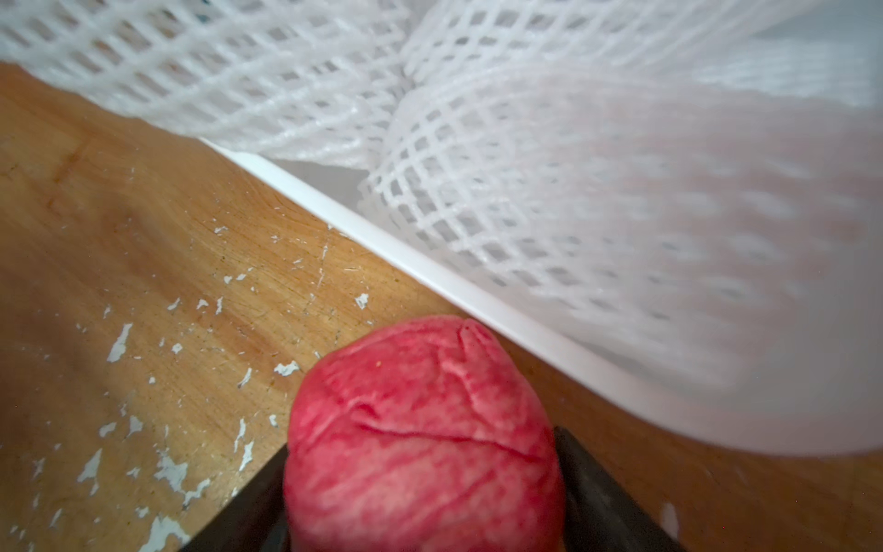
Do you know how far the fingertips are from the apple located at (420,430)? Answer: 3.5 centimeters
